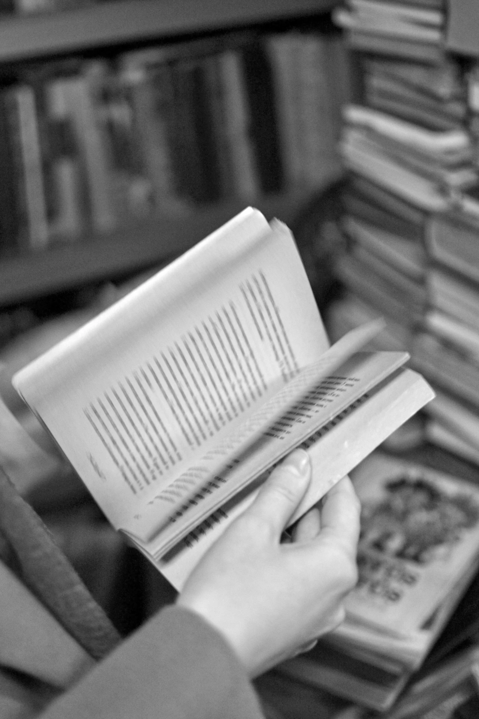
Operator: Give me the width of the dark book spine located at (263, 116), please. (in feet) Reply in plain English.
Robot: From the image, the width of the dark book spine located at (263, 116) is estimated at 0.1 feet.
Operator: The dark book spine located at (263, 116): how long (feet)? Reply in plain English.
Robot: Along its longest axis, the dark book spine located at (263, 116) measures 0.6 feet.
Operator: How long is the book spine located at (92, 149) please (feet)? Reply in plain English.
Robot: End to end, the book spine located at (92, 149) spans about 0.6 feet.
Operator: How far off is the dark book spine located at (263, 116) from the book spine located at (92, 149) (feet)? Reply in plain English.
Robot: Between the book spine located at (92, 149) and the dark book spine located at (263, 116), the distance is 0.7 feet.
